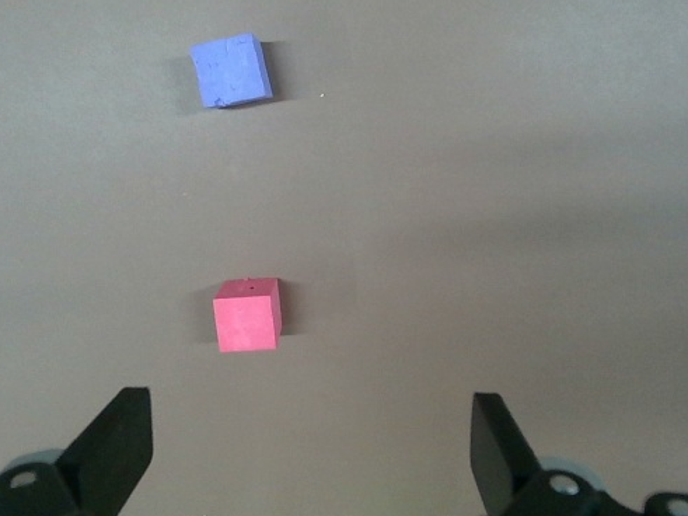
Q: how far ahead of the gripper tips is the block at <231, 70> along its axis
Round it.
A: 14 in.
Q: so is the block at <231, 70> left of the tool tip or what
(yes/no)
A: Yes.
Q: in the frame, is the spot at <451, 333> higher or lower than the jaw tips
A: Higher.
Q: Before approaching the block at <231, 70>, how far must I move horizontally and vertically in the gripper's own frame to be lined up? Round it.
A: Left: 4 in, up: 7 in.
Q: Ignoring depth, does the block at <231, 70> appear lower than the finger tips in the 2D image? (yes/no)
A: No.
